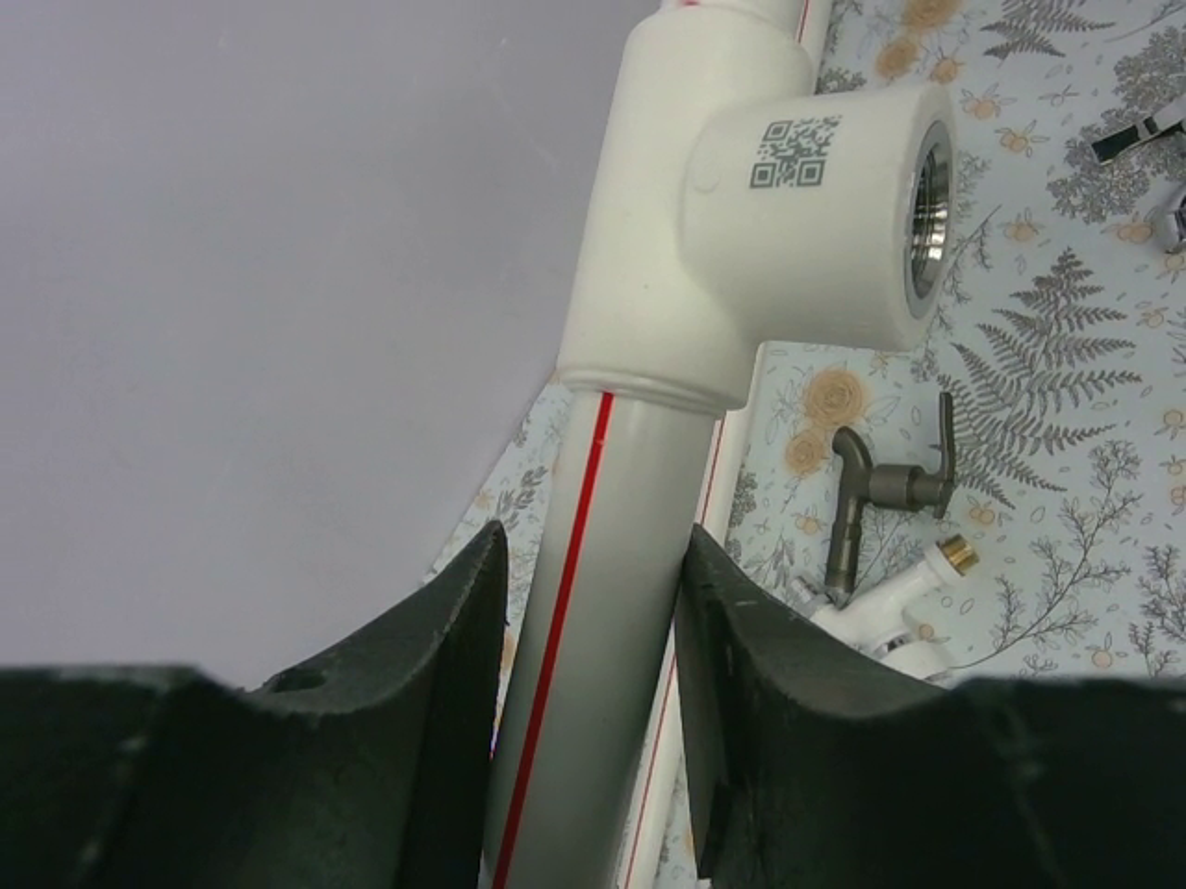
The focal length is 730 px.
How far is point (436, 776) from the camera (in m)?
0.08
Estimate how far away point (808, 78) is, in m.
0.12
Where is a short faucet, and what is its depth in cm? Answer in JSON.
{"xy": [890, 491], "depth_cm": 44.4}
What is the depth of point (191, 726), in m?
0.04
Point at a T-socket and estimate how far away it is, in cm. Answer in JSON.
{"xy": [797, 158], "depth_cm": 9.7}
